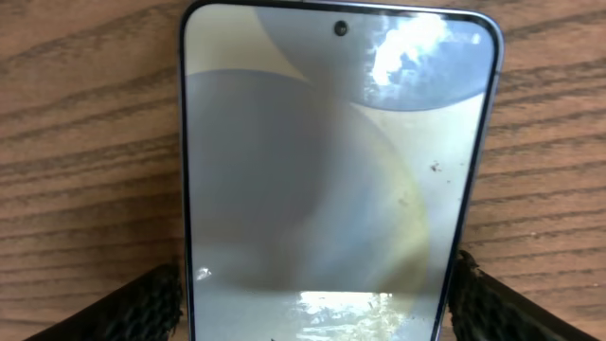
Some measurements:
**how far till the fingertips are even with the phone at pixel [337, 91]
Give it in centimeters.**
About 0.8 centimeters along the axis.

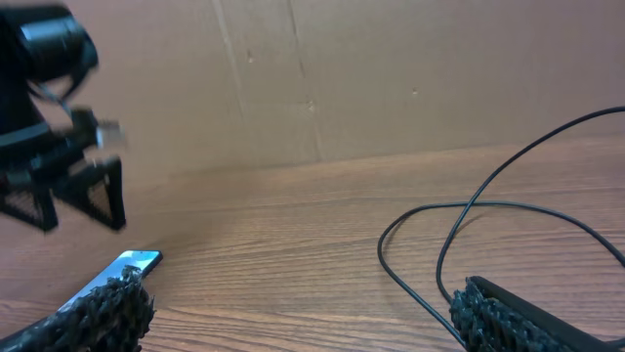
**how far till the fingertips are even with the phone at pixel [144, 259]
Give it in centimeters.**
About 28.3 centimeters along the axis.

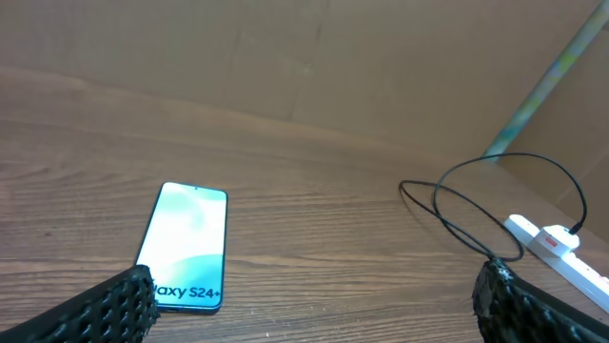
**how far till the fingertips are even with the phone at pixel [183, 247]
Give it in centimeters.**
About 15.5 centimeters along the axis.

